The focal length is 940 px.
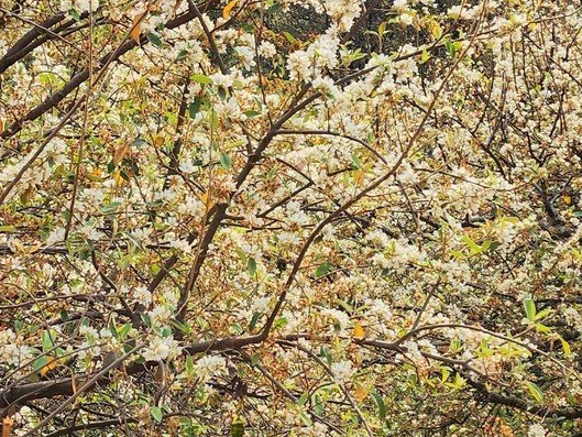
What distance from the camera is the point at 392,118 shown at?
5084mm

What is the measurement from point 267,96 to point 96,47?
969mm

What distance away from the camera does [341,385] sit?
12.3 ft

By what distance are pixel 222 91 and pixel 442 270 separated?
1713 mm

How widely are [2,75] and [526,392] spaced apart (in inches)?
191

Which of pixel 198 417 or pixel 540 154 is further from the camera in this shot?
pixel 540 154

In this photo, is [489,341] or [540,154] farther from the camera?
[540,154]

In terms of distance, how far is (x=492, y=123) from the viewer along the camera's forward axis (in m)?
8.88

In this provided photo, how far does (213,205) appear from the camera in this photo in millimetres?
3416

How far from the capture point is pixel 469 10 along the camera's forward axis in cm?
404

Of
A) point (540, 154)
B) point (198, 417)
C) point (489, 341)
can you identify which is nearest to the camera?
point (489, 341)

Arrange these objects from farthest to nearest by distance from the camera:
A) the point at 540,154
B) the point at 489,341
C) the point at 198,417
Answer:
the point at 540,154
the point at 198,417
the point at 489,341

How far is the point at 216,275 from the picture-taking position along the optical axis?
4215mm

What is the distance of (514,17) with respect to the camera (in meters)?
4.16

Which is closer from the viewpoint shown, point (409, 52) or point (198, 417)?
point (409, 52)

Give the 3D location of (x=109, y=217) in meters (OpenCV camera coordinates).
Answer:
(-0.83, -0.01, 4.20)

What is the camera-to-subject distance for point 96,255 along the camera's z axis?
3.94 metres

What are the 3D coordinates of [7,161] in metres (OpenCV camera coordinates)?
(-1.30, -0.26, 4.17)

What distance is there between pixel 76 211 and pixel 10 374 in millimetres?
783

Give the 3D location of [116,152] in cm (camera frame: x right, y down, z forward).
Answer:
(-73, -28, 381)

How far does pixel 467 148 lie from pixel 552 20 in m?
2.95

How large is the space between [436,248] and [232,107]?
198 cm

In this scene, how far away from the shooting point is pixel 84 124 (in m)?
3.79
